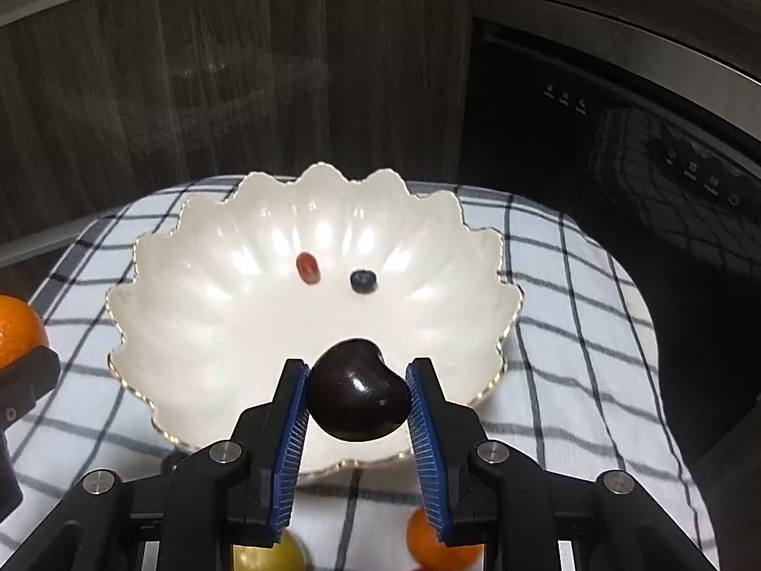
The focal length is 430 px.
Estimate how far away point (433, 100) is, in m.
0.676
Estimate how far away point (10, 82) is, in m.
0.382
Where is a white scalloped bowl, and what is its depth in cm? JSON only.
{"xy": [184, 332], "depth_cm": 30.8}
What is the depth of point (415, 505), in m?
0.223
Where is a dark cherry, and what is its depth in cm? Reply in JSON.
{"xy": [360, 391], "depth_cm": 10.5}
